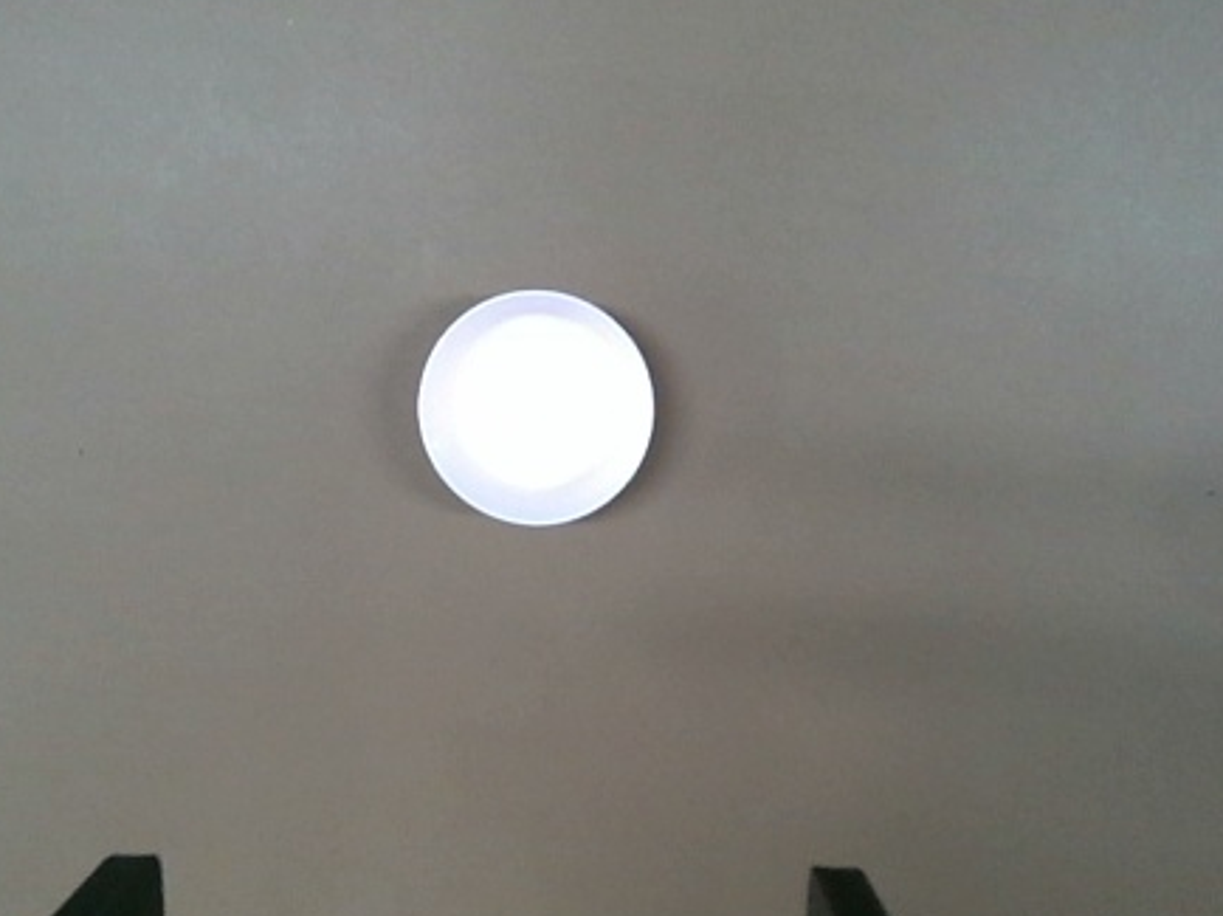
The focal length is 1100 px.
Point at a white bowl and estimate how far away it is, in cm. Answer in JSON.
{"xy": [536, 390], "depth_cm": 58.8}
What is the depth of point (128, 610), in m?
0.62
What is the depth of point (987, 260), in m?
0.57
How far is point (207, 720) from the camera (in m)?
0.64
